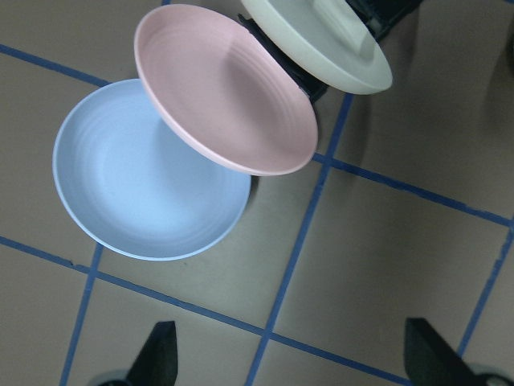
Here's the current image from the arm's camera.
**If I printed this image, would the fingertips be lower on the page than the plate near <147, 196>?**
Yes.

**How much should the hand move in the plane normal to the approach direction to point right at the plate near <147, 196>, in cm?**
Move the gripper 14.2 cm left and 2.5 cm up.

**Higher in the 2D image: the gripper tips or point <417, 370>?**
In the 2D image, the gripper tips appear higher than point <417, 370>.

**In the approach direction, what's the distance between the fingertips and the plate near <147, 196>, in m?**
0.270 m in the pointing direction.

